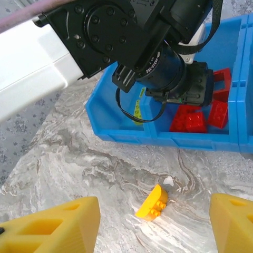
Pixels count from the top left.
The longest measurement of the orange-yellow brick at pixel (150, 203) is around 5.8 centimetres.
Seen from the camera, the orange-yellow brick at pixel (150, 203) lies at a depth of 34.1 centimetres.
